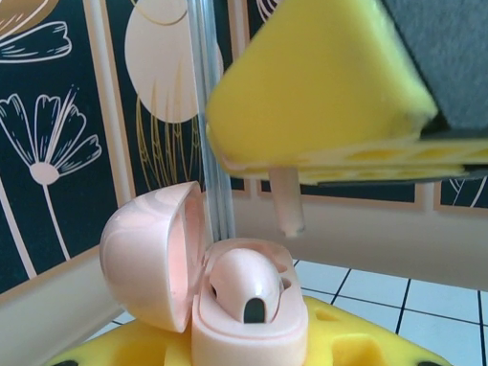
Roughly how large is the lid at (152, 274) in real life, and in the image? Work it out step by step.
True size ≈ 2.5 cm
Edges: (152, 192), (152, 325)
Size in the image = 325 − 192 = 133 px
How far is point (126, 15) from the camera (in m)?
0.63
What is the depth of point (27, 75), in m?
0.49
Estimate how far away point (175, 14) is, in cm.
73.3
